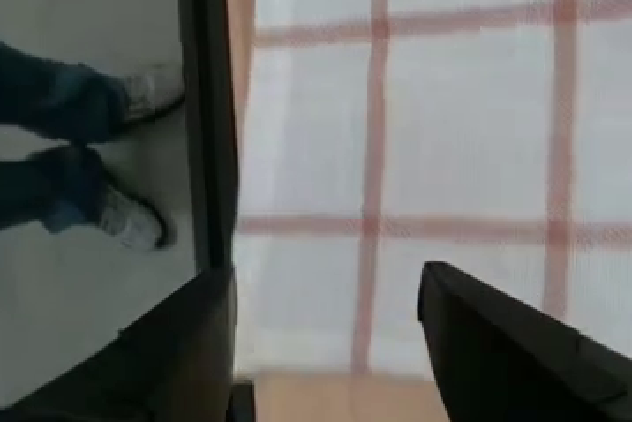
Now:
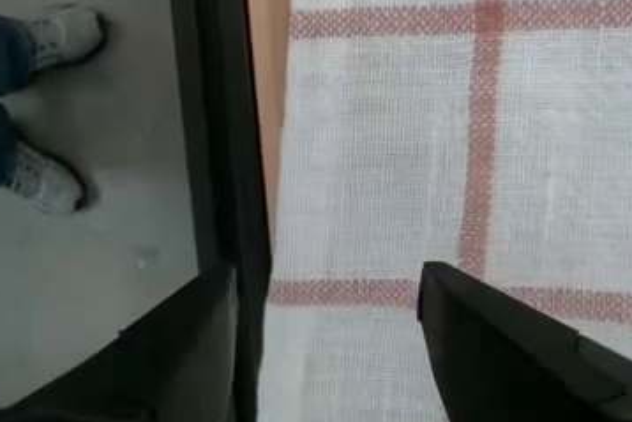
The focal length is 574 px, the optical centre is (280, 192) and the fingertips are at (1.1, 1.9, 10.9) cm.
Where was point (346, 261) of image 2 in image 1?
[288, 202]
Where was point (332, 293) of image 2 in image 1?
[280, 226]
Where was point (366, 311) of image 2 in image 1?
[303, 238]
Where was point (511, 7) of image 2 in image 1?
[394, 21]
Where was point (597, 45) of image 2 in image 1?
[451, 45]
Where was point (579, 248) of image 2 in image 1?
[445, 187]
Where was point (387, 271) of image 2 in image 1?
[317, 209]
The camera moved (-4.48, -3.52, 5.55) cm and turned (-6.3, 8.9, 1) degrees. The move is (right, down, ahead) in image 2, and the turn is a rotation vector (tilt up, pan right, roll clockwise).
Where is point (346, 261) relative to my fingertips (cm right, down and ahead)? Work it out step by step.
Match in image 1: (288, 202)
Lens distortion: small
With the camera's turn undone = (288, 202) rotated by (6.3, -8.9, -1) degrees = (198, 139)
Parallax in x = 198 - 346 = -148 px
Pixels from centre = 198 - 280 = -82 px
Depth = (focal length * move right - pixels from centre * move ahead) / parallax = (574 * (-4.48) - (-82) * 5.55) / (-148) = (-2571.52 - (-455.1)) / (-148) = -2116.42 / (-148) = 14.3 cm
Right of the camera = (x - centre x) * depth / focal length = (346 - 280) * 14.3 / 574 = 1.6 cm
Down from the camera = (y - centre y) * depth / focal length = (261 - 192) * 14.3 / 574 = 1.7 cm
Offset = (right, down, depth) - fingertips = (1.6, 1.7, 14.3) - (1.1, 1.9, 10.9) = (0.5, -0.2, 3.4) cm
Between the fingers? no
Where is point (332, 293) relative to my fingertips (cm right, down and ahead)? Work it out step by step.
Match in image 1: (280, 226)
Lens distortion: small
With the camera's turn undone = (280, 226) rotated by (6.3, -8.9, -1) degrees = (190, 164)
Parallax in x = 190 - 332 = -142 px
Pixels from centre = 190 - 280 = -90 px
Depth = (focal length * move right - pixels from centre * move ahead) / parallax = (574 * (-4.48) - (-90) * 5.55) / (-142) = (-2571.52 - (-499.5)) / (-142) = -2072.02 / (-142) = 14.6 cm
Right of the camera = (x - centre x) * depth / focal length = (332 - 280) * 14.6 / 574 = 1.3 cm
Down from the camera = (y - centre y) * depth / focal length = (293 - 192) * 14.6 / 574 = 2.6 cm
Offset = (right, down, depth) - fingertips = (1.3, 2.6, 14.6) - (1.1, 1.9, 10.9) = (0.2, 0.7, 3.7) cm
Between the fingers? no
